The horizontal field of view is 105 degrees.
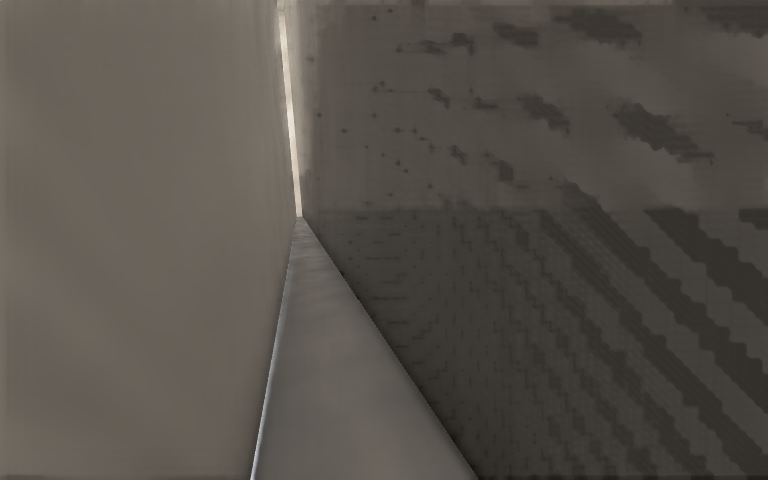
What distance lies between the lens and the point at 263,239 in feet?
0.713

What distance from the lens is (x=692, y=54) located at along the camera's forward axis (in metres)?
0.041

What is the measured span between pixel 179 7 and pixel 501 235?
10.8cm

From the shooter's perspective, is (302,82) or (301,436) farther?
(302,82)

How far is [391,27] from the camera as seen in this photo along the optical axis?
0.152 m

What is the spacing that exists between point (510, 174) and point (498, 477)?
95mm

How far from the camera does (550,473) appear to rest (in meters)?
0.073

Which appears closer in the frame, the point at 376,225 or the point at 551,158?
the point at 551,158

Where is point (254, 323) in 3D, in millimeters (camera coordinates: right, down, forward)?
(-65, 42, 150)

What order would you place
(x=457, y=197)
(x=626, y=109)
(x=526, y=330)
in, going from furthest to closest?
1. (x=457, y=197)
2. (x=526, y=330)
3. (x=626, y=109)

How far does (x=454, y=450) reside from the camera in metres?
0.120

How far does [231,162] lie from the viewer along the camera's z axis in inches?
5.12

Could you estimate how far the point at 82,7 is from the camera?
4.1 cm

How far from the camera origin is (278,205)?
424 millimetres

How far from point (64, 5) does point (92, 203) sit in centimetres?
2.5

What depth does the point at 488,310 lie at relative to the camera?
9.2cm

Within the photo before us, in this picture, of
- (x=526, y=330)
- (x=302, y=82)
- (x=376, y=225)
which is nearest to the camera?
(x=526, y=330)

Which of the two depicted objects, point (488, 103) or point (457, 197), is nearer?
point (488, 103)

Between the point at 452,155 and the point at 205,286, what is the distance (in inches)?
3.45

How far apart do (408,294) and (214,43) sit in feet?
0.465

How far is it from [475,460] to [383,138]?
0.164 metres

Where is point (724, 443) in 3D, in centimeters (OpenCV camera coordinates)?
(4.7, 2.8, 4.1)

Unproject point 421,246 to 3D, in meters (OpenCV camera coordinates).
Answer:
(0.018, 0.003, 0.139)
